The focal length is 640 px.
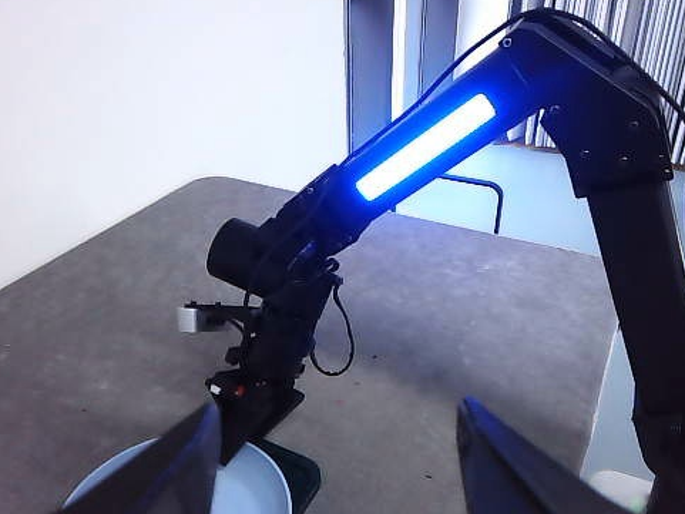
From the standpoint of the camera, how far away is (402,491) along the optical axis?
0.614m

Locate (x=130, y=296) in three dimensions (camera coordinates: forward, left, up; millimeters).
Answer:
(899, 293, -55)

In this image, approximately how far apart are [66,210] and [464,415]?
37.88 inches

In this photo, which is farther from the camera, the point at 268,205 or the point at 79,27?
the point at 268,205

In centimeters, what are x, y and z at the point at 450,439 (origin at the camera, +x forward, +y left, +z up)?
(67.3, -11.3, -19.0)

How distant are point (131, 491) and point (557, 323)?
817mm

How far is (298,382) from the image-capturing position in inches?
29.43

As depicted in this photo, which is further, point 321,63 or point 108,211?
point 321,63

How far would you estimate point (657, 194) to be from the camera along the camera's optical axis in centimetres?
43.6

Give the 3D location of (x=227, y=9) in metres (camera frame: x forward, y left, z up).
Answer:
(1.205, 0.213, 0.458)

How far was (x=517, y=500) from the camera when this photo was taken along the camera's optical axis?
9.1 centimetres

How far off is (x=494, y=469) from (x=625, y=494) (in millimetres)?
595

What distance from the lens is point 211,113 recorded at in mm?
1236

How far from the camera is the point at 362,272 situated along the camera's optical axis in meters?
0.960

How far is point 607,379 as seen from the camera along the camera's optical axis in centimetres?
75.1

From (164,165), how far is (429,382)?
654 mm

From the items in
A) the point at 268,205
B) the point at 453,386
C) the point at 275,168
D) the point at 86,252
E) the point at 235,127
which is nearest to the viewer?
the point at 453,386

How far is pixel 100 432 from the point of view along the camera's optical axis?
678mm

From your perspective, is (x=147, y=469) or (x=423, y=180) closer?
(x=147, y=469)

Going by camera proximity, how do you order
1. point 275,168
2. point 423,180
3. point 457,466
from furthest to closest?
point 275,168 → point 457,466 → point 423,180

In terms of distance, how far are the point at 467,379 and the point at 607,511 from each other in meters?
0.686

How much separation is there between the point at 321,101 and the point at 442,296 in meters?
0.857

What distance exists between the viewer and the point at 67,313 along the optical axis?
0.862 m
